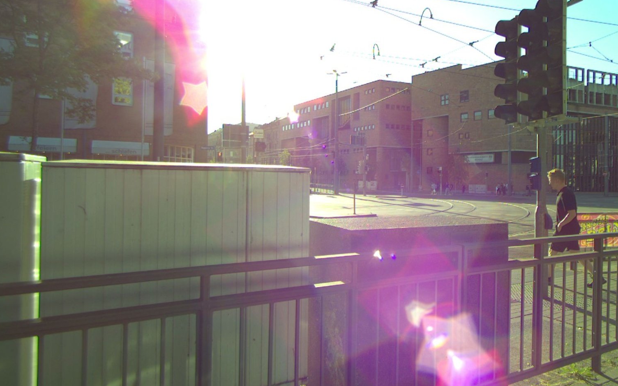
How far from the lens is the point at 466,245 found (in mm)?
9397

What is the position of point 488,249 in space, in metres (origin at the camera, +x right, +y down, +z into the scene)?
(4.04, 1.22, 8.86)

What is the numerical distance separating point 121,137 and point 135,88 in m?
3.09

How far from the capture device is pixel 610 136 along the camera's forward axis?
61.9 meters

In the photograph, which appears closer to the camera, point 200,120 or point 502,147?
point 200,120

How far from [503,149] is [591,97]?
66.1 ft

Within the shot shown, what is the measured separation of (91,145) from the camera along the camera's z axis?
25143 mm

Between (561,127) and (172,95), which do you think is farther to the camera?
(561,127)

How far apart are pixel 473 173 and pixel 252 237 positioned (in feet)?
201

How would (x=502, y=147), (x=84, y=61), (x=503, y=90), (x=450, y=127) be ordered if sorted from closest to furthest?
(x=503, y=90)
(x=84, y=61)
(x=502, y=147)
(x=450, y=127)

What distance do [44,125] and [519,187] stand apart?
59.3m

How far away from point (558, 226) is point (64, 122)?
72.2 ft

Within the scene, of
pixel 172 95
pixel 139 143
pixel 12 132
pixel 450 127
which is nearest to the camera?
pixel 139 143

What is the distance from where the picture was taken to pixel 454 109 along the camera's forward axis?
67529mm

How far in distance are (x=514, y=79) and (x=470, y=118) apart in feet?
216

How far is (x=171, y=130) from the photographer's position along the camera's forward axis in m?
27.3

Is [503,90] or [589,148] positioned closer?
[503,90]

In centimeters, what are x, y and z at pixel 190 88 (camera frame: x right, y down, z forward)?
(-792, -680, 2763)

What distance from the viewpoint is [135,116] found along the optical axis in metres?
26.4

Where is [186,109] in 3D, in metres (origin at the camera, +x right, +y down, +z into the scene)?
(-8.11, -5.38, 27.58)

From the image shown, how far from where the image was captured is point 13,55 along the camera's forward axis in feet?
38.4

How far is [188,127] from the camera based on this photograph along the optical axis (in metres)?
27.7

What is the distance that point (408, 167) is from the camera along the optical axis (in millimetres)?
68859
